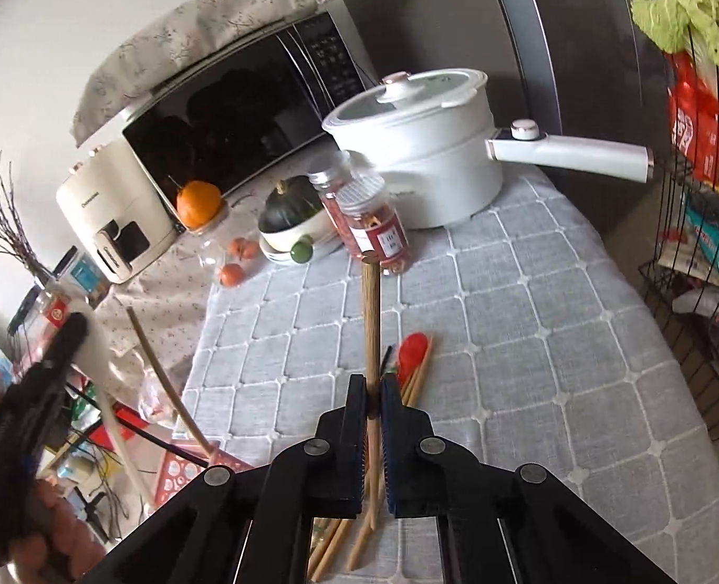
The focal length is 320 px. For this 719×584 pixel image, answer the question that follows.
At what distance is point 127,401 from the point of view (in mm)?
716

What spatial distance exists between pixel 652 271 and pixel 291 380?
531mm

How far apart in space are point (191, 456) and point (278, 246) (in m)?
0.322

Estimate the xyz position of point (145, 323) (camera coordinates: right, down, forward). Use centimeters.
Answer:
(-50.7, 6.9, 64.1)

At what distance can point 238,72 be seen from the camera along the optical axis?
0.453 meters

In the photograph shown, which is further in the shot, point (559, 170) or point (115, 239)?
point (115, 239)

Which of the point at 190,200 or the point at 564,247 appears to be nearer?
the point at 564,247

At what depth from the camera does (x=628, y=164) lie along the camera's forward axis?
0.772 ft

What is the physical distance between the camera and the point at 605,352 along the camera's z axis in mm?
224

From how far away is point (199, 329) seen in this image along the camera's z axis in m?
0.698

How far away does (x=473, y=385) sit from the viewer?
0.268 m

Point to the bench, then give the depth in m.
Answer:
(556, 351), 0.250 m

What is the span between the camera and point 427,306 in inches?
13.84

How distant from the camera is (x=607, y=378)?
0.209 m

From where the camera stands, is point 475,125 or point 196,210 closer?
point 475,125

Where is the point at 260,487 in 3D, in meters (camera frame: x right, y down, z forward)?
(-0.025, 0.048, 0.067)

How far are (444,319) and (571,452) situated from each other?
18.6cm

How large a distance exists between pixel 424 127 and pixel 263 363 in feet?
1.107
